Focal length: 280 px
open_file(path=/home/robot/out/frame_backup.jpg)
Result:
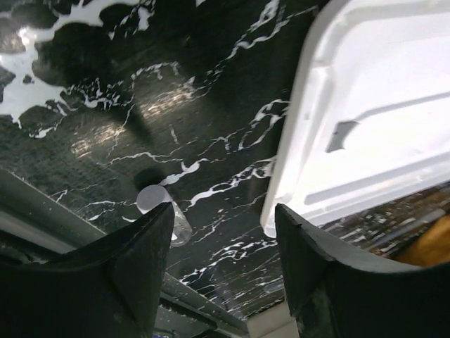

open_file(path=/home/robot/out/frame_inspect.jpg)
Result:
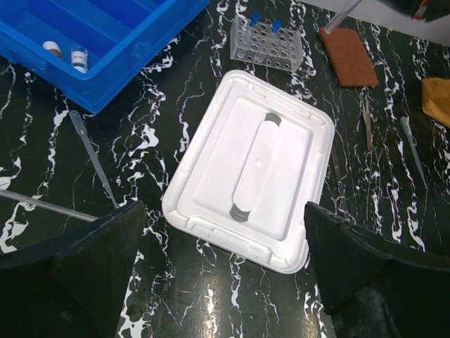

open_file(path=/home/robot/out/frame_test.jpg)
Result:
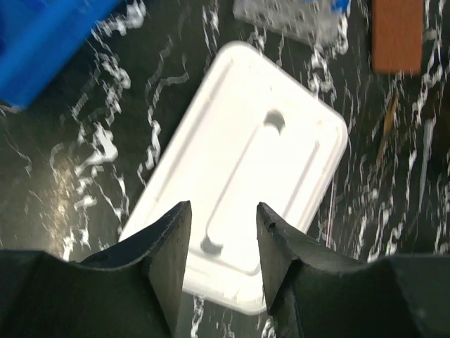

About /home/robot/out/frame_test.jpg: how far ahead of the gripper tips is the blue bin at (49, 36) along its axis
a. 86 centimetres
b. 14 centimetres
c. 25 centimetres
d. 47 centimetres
b
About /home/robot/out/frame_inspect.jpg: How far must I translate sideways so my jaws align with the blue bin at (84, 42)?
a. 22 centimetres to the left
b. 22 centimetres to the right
a
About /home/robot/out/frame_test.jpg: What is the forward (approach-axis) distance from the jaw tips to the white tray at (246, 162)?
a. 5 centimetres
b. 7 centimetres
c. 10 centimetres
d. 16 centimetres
d
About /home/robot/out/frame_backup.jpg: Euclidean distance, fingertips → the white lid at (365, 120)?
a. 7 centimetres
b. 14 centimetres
b
